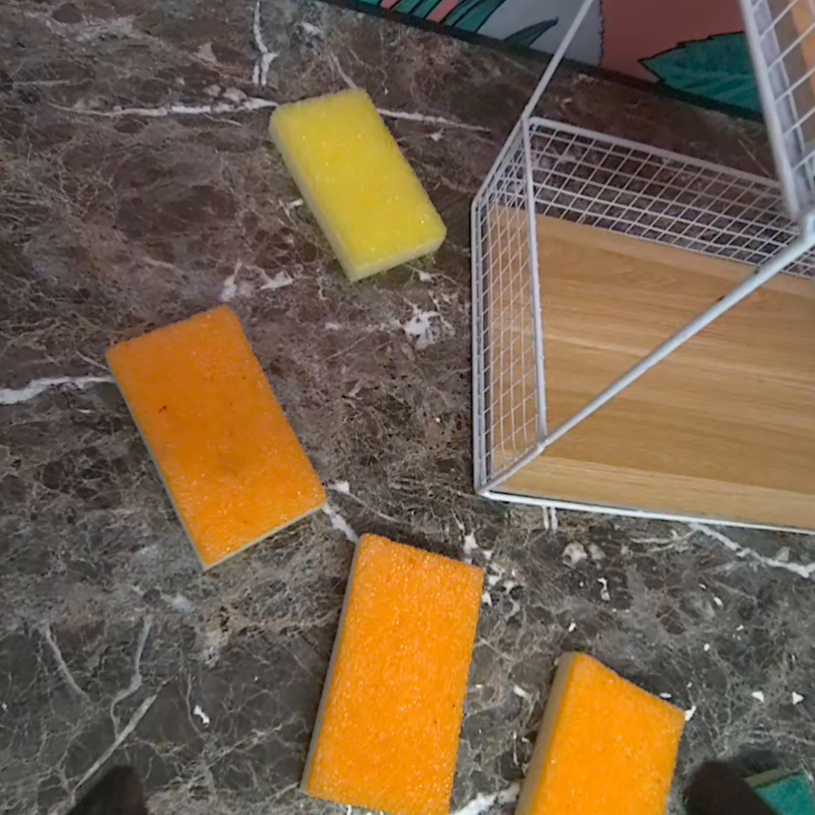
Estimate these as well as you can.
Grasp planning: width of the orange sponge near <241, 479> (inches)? 2.6 inches
